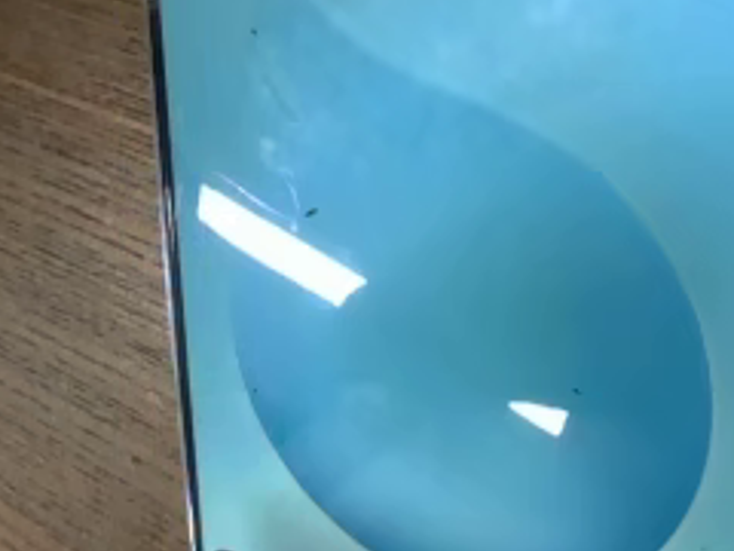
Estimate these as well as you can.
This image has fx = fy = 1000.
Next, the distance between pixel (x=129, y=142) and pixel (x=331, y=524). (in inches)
2.0 in
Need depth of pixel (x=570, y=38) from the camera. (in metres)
0.073 m
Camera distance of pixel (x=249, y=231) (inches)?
3.7 in
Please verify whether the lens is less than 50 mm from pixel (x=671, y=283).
Nope
